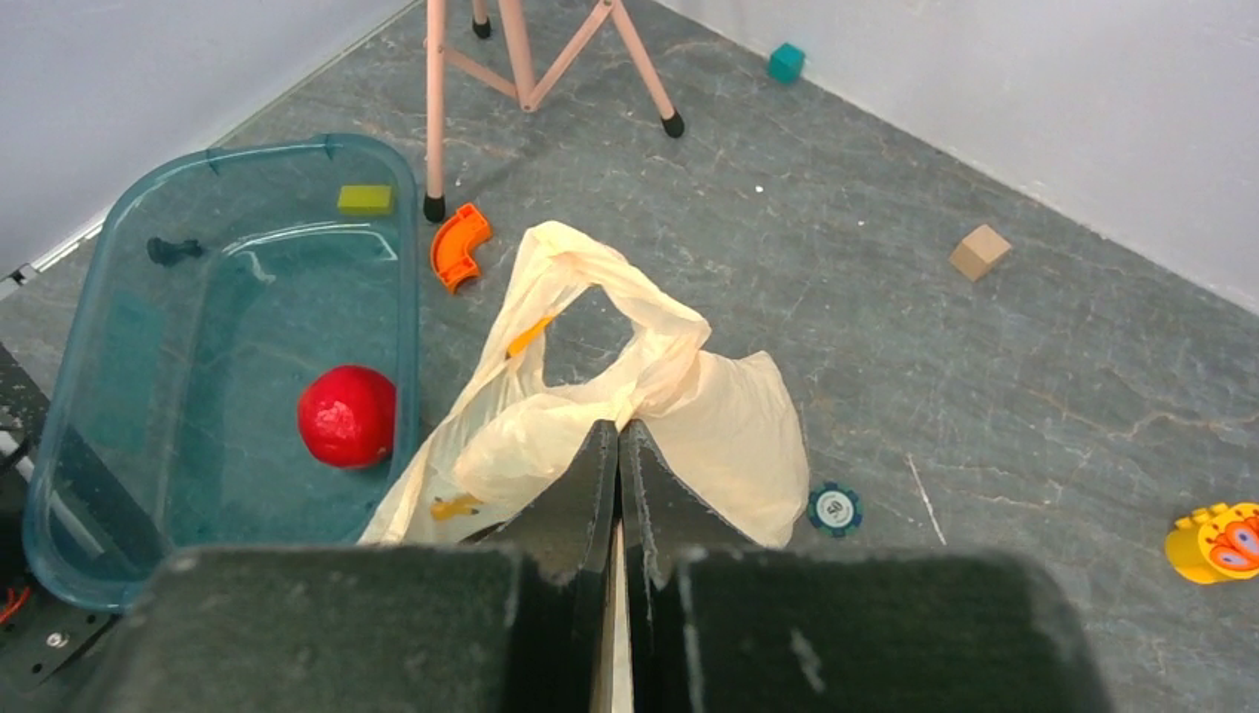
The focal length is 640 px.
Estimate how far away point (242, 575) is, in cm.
3.3
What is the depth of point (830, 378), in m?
0.518
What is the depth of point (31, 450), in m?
0.515
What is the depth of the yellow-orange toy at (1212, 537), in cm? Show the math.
Real span ≈ 5.2 cm
Opposite edges: (1212, 505), (1212, 583)
Span in pixels = 583 − 505 = 78 px
Depth = focal length × real span / span in pixels = 640 × 5.2 / 78 = 42.7 cm
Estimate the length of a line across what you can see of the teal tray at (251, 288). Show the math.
Real span ≈ 25.1 cm
Opposite edges: (60, 373), (417, 373)
Span in pixels = 417 − 60 = 357 px
